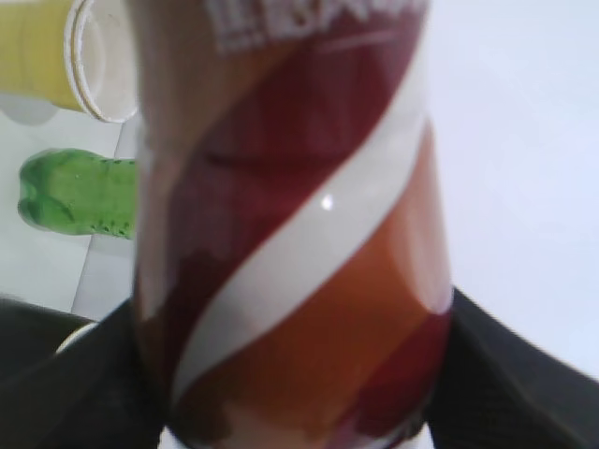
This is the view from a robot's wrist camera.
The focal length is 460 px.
- point-to-point distance the yellow paper cup @ (65, 56)–the spot at pixel (518, 63): 39.0 cm
- the yellow paper cup @ (65, 56) camera depth: 24.3 cm
- measured distance the spot at pixel (116, 284) to the spot at pixel (296, 198): 40.2 cm
- the spot at pixel (91, 89) z-depth: 29.1 cm
- shallower of the spot at pixel (555, 293) and the spot at pixel (220, 353): The spot at pixel (220, 353)
- depth to the spot at pixel (116, 284): 42.4 cm
- distance from camera to the spot at pixel (267, 288): 6.7 cm
